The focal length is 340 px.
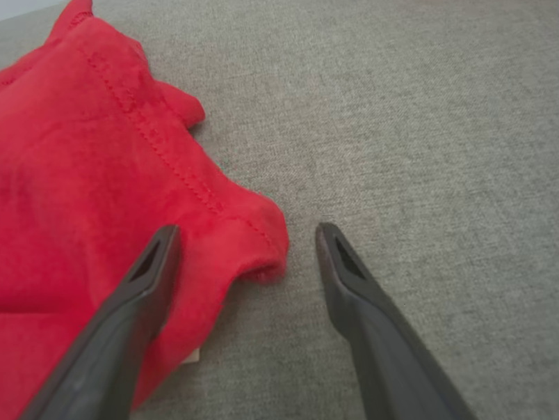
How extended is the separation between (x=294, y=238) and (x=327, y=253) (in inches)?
0.88

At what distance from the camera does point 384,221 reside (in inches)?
4.49

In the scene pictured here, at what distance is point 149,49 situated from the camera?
0.603 ft

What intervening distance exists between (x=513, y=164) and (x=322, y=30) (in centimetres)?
11.2

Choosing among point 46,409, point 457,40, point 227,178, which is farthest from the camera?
point 457,40

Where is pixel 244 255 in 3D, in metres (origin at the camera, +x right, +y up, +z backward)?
(-0.010, -0.012, -0.094)

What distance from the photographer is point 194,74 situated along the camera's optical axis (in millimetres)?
164

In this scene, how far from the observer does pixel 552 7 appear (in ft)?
0.57

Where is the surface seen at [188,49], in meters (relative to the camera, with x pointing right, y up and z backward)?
(-0.049, 0.086, -0.178)

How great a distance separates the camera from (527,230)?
0.11 metres

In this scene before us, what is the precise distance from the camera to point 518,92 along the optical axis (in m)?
0.14

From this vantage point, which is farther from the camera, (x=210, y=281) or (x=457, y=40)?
(x=457, y=40)

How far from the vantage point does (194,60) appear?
17.2 centimetres

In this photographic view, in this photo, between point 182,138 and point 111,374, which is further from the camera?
point 182,138

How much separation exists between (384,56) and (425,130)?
4.9 centimetres

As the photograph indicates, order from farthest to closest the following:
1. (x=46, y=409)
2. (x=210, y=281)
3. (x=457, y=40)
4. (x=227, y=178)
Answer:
(x=457, y=40) > (x=227, y=178) > (x=210, y=281) > (x=46, y=409)

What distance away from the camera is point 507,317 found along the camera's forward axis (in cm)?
9.6

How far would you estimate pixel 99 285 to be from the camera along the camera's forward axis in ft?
0.31

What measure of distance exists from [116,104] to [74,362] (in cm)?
8.5

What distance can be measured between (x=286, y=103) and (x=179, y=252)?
8.2cm

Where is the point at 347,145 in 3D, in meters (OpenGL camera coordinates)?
(0.026, 0.024, -0.131)

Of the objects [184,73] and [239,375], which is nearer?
[239,375]

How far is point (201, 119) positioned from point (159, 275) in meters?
0.08
